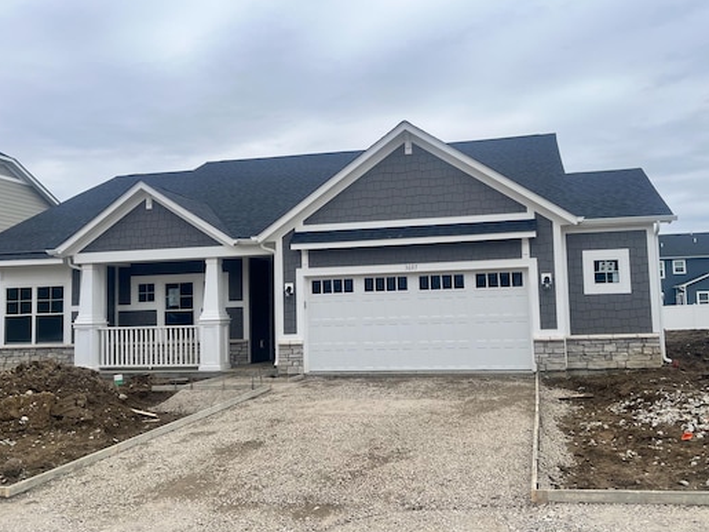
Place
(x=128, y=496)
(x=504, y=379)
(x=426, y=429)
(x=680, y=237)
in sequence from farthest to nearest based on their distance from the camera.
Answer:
1. (x=680, y=237)
2. (x=504, y=379)
3. (x=426, y=429)
4. (x=128, y=496)

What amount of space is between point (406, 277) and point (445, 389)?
318 centimetres

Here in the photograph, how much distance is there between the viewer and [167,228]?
635 inches

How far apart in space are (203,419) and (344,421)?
2.35 metres

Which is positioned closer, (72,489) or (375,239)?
(72,489)

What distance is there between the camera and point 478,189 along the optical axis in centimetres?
1415

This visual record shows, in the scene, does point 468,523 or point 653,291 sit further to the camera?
point 653,291

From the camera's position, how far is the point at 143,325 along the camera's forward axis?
57.0 feet

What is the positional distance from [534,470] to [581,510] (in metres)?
0.89

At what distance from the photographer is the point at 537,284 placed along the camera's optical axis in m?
13.6

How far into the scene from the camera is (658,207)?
1359cm

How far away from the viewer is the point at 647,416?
364 inches

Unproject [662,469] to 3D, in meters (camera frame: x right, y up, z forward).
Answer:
(3.28, -2.16, 6.92)

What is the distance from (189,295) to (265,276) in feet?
6.50

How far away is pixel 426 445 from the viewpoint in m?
8.14

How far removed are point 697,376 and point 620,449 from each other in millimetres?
5862

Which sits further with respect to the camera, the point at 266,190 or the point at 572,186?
the point at 266,190

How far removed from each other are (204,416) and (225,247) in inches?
231

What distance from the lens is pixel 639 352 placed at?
13.6 m

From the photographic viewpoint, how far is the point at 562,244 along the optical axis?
1389cm

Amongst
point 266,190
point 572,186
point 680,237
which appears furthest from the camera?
point 680,237

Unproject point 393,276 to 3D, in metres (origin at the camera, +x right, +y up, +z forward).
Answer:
(0.85, -0.22, 14.50)

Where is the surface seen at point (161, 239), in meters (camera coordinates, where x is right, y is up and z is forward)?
(-4.61, 0.65, 16.12)
